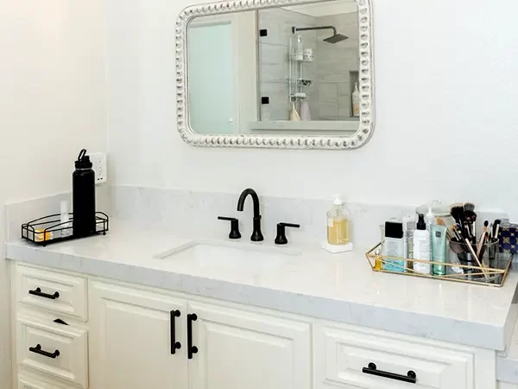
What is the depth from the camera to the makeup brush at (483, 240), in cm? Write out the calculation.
Edge pixels: (488, 221), (477, 255)
Real size across the line of sight ≈ 9.9 cm
Size in pixels = √((488 - 477)² + (255 - 221)²) = 36 px
Focal length ≈ 580 px
Distance from the camera = focal length × real size / size in pixels = 580 × 9.9 / 36 = 159.5 cm
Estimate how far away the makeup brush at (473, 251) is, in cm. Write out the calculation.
Edge pixels: (456, 228), (488, 277)
Real size across the line of sight ≈ 15.6 cm
Size in pixels = √((488 - 456)² + (277 - 228)²) = 59 px
Distance from the camera = focal length × real size / size in pixels = 580 × 15.6 / 59 = 153.4 cm
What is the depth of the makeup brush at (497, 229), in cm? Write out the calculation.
Edge pixels: (497, 219), (494, 239)
Real size across the line of sight ≈ 5.9 cm
Size in pixels = √((497 - 494)² + (239 - 219)²) = 20 px
Distance from the camera = focal length × real size / size in pixels = 580 × 5.9 / 20 = 171.1 cm
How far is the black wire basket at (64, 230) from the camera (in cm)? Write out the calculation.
Edge pixels: (20, 235), (108, 219)
Real size across the line of sight ≈ 33.4 cm
Size in pixels = √((108 - 20)² + (235 - 219)²) = 89 px
Distance from the camera = focal length × real size / size in pixels = 580 × 33.4 / 89 = 217.7 cm
